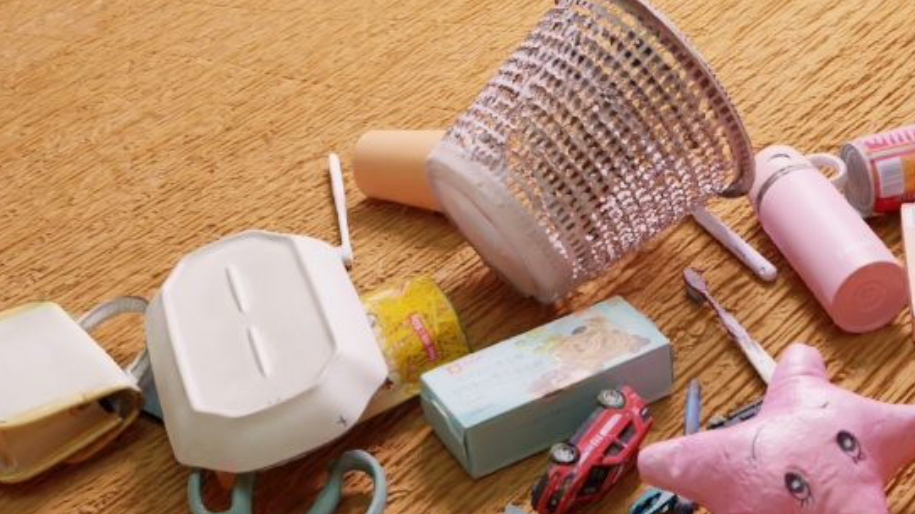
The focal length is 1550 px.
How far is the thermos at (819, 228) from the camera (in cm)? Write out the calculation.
Opposite edges: (774, 144), (881, 328)
Physical size parallel to the image plane ~ 16.9 cm
Size in the image = sqrt((881 - 774)**2 + (328 - 144)**2) = 213 px
Depth = focal length * physical size / size in the image = 1550 * 16.9 / 213 = 123.0 cm
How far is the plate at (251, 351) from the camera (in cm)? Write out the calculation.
Opposite edges: (223, 238), (295, 459)
Physical size parallel to the image plane ~ 16.9 cm
Size in the image = sqrt((295 - 223)**2 + (459 - 238)**2) = 232 px
Depth = focal length * physical size / size in the image = 1550 * 16.9 / 232 = 112.9 cm
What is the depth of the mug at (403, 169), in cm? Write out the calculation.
Opposite edges: (357, 140), (442, 140)
Physical size parallel to the image plane ~ 7.4 cm
Size in the image = 442 - 357 = 85 px
Depth = focal length * physical size / size in the image = 1550 * 7.4 / 85 = 134.9 cm
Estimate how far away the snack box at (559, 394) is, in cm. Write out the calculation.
Opposite edges: (436, 431), (668, 337)
Physical size parallel to the image plane ~ 18.1 cm
Size in the image = sqrt((668 - 436)**2 + (431 - 337)**2) = 250 px
Depth = focal length * physical size / size in the image = 1550 * 18.1 / 250 = 112.2 cm
